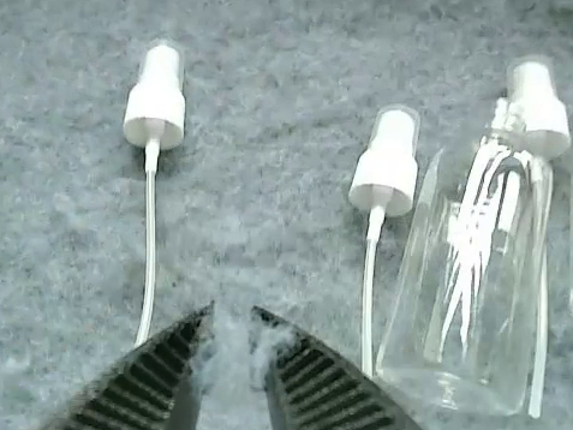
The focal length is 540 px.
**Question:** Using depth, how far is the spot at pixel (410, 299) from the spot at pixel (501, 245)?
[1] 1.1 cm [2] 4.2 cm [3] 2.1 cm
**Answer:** [2] 4.2 cm

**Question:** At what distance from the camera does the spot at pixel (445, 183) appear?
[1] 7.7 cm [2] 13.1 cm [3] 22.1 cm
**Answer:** [3] 22.1 cm

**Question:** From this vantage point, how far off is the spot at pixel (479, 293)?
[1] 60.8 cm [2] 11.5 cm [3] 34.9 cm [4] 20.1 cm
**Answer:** [4] 20.1 cm

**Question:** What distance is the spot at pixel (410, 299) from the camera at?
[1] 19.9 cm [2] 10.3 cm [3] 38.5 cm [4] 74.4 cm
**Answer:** [1] 19.9 cm

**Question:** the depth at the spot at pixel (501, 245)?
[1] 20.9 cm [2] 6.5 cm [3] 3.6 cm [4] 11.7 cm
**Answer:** [1] 20.9 cm

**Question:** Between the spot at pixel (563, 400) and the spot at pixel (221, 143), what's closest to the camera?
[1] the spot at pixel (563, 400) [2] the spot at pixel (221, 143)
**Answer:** [1] the spot at pixel (563, 400)

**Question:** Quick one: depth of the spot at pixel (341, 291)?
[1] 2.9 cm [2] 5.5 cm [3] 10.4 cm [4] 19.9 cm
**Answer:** [4] 19.9 cm

